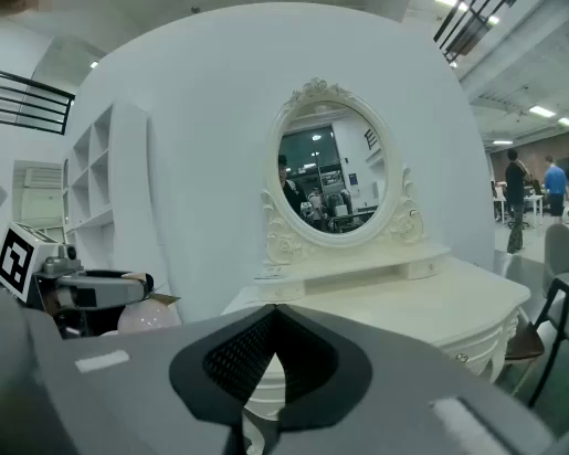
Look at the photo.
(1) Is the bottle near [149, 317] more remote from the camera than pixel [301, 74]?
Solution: No
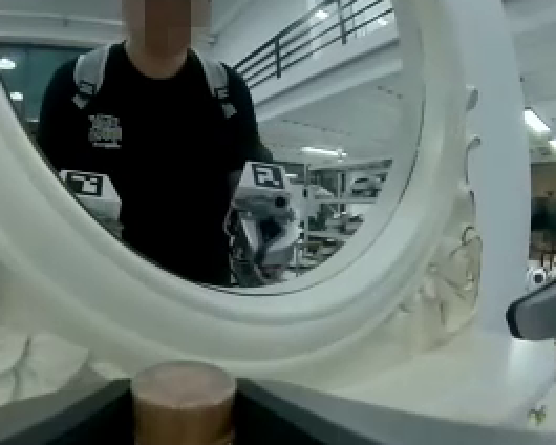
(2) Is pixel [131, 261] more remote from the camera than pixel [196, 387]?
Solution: Yes
